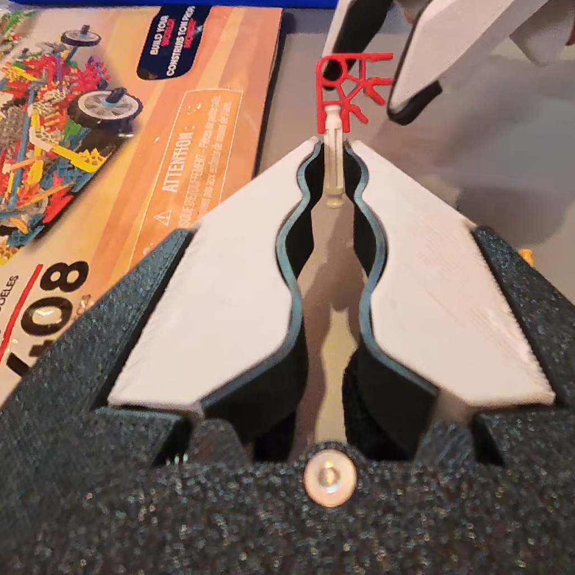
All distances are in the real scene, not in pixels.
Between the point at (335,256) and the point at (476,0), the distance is 126 mm.
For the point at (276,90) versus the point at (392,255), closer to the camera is the point at (392,255).
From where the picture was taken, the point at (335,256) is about 206 mm away.
